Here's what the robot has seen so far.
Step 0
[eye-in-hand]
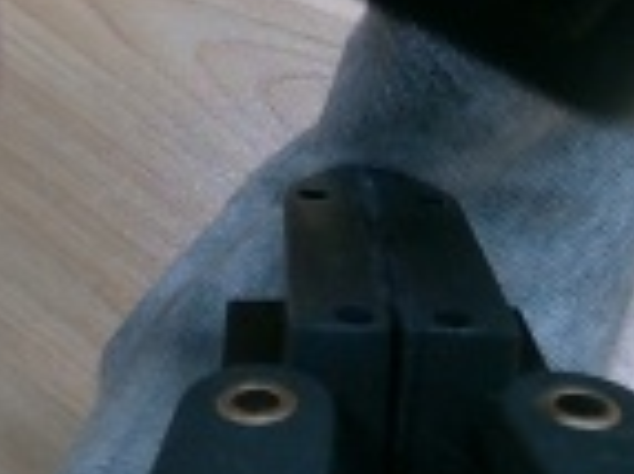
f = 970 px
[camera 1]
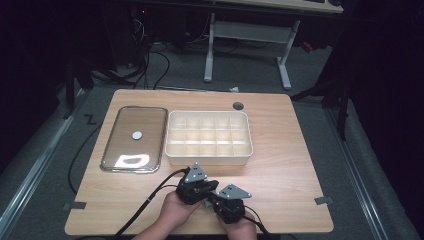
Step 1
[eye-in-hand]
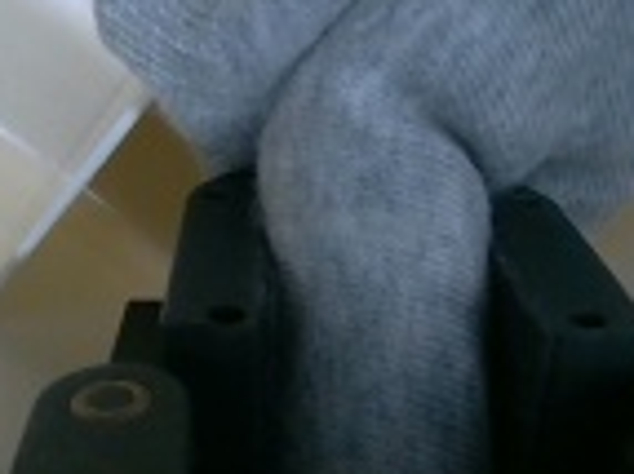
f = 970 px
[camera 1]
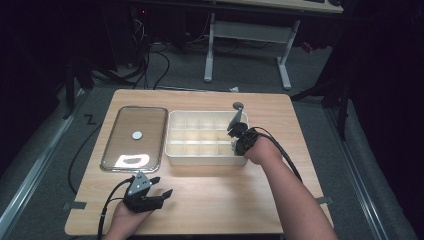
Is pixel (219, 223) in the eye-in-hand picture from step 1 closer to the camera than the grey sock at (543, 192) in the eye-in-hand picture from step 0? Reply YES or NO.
YES

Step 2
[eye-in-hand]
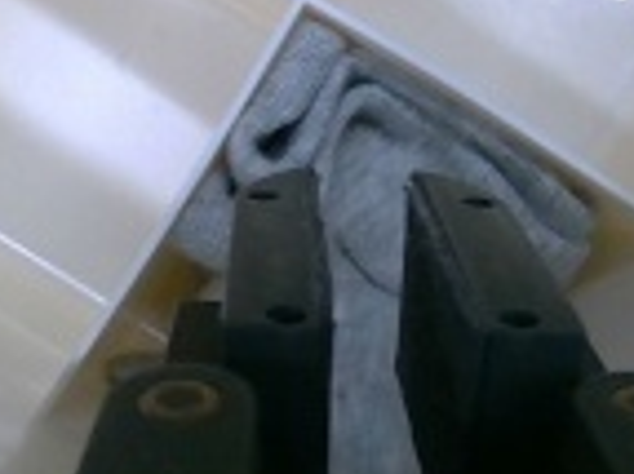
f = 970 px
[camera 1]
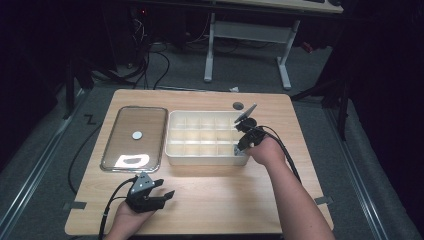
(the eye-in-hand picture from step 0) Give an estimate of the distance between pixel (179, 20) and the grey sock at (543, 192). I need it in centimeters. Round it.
approx. 8 cm

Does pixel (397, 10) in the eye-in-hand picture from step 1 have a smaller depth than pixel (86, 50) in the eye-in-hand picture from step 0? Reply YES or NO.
YES

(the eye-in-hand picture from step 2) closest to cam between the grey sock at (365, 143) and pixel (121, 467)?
pixel (121, 467)

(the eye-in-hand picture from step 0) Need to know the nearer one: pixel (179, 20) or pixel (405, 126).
pixel (405, 126)

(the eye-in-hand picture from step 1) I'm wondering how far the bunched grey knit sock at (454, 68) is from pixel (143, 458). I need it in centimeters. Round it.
approx. 4 cm

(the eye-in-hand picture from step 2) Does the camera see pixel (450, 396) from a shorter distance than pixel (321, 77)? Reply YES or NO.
YES

